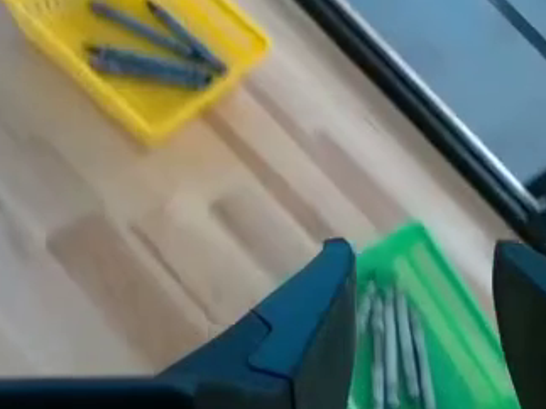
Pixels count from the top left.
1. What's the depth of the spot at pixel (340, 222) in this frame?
Roughly 41.9 centimetres from the viewpoint.
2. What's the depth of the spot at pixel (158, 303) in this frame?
Roughly 37.5 centimetres from the viewpoint.
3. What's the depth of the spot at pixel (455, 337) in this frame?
Roughly 37.8 centimetres from the viewpoint.
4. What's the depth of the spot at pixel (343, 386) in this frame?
Roughly 9.0 centimetres from the viewpoint.
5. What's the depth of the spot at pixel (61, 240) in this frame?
Roughly 37.7 centimetres from the viewpoint.
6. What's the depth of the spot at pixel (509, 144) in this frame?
Roughly 155.9 centimetres from the viewpoint.
